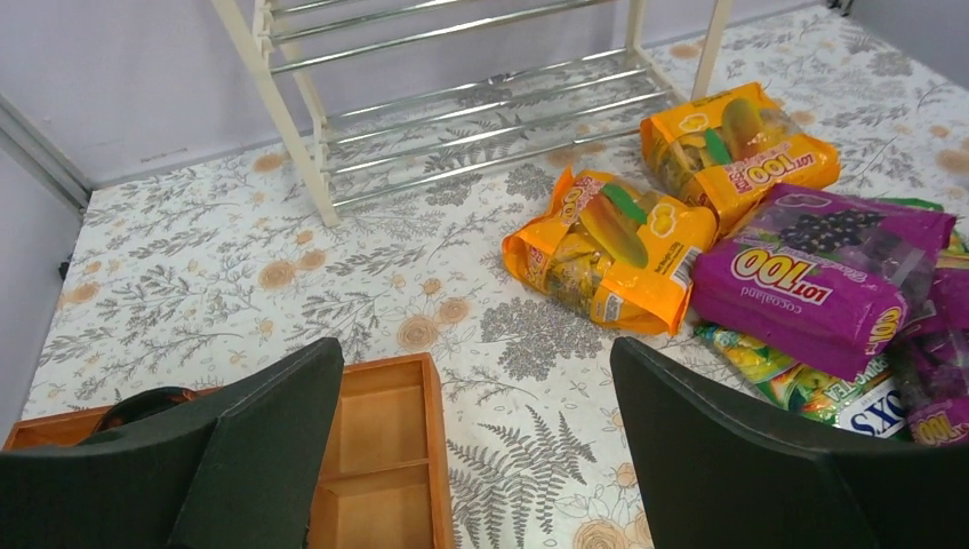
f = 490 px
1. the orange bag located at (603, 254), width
The orange bag located at (603, 254): about 14.7 centimetres.
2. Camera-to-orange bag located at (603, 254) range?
42.1 centimetres from the camera.
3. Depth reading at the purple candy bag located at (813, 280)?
It's about 34.4 centimetres away.
